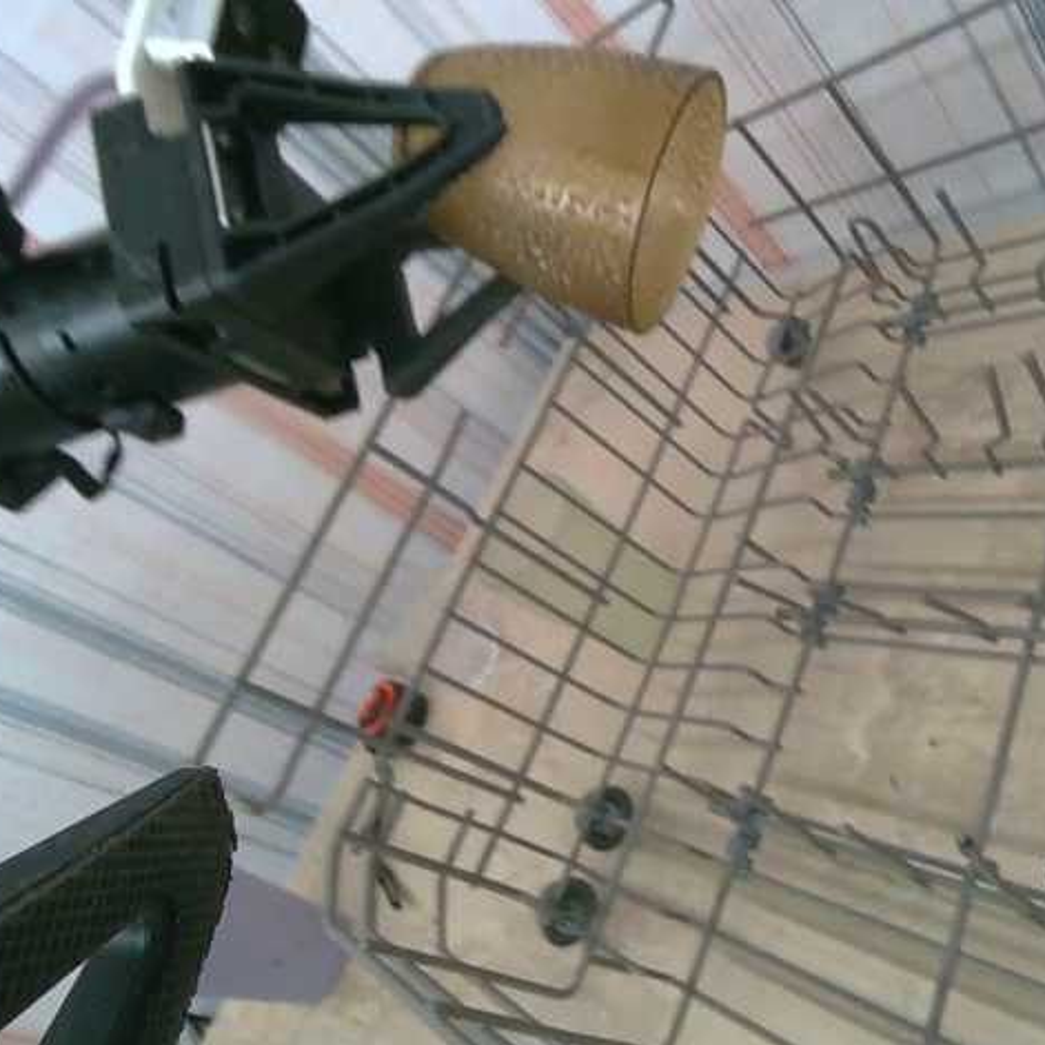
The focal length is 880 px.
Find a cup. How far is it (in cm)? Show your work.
Pixel: (597, 167)
Edges: (537, 293), (582, 47)
Size in the image = √((582 − 537)² + (293 − 47)²) = 250 px
Real size ≈ 6.4 cm
Distance = focal length × real size ÷ size in the image = 880 × 6.4 ÷ 250 = 22.5 cm
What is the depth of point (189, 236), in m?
0.212
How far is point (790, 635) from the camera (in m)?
0.486
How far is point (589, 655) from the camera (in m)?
0.606
